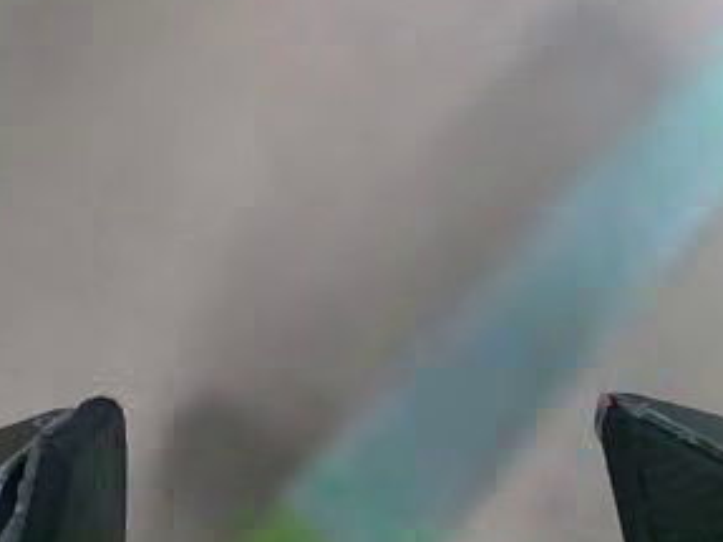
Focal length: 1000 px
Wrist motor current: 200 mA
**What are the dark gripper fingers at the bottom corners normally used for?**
They are normally used for grasping and holding things.

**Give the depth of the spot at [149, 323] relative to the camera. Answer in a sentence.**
Looking through the camera, the spot at [149, 323] is about 11.3 cm away.

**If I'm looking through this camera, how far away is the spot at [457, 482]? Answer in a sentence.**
In this image, the depth of the spot at [457, 482] is roughly 11.2 cm.

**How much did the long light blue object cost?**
I can't tell its price from the photo.

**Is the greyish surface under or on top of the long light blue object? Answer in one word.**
Under

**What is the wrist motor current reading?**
The wrist motor current reading is 200 mA.

